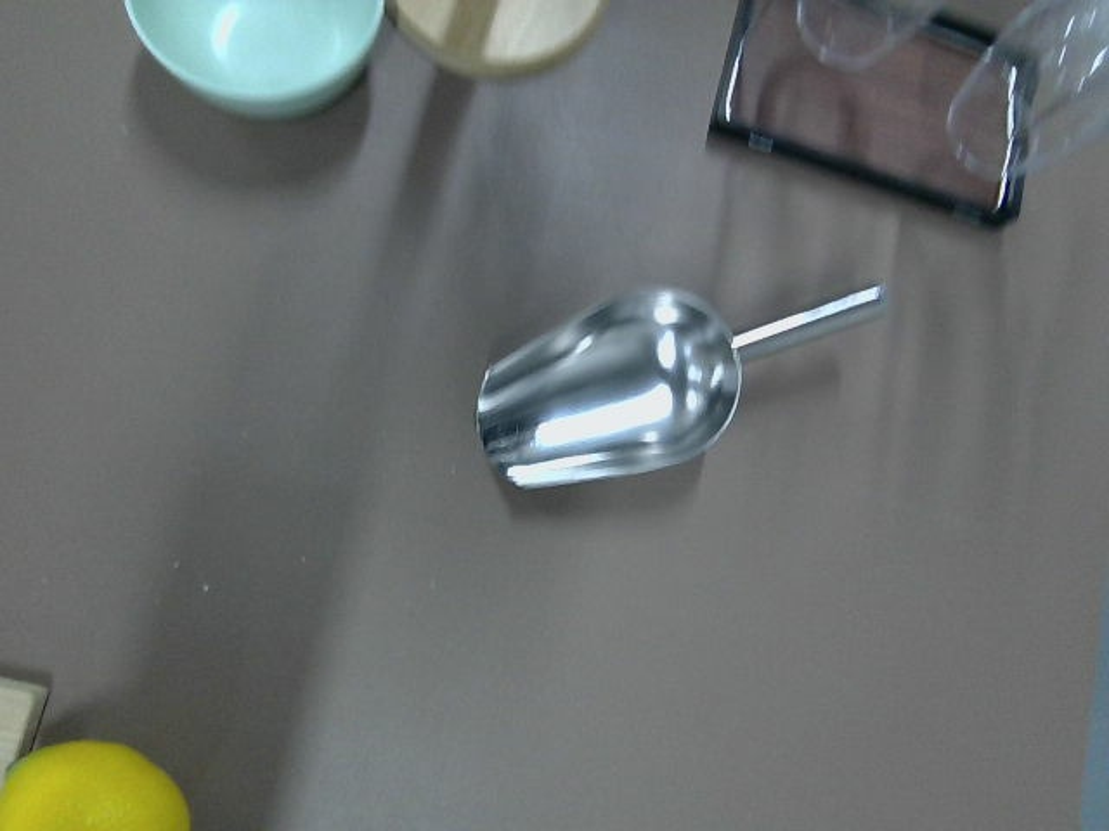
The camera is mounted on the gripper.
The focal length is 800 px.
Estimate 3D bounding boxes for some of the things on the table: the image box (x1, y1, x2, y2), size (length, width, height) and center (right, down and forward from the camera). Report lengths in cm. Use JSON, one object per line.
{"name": "metal scoop", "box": [477, 286, 884, 488], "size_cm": [23.6, 9.6, 4.4], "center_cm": [7.2, -2.7, 46.1]}

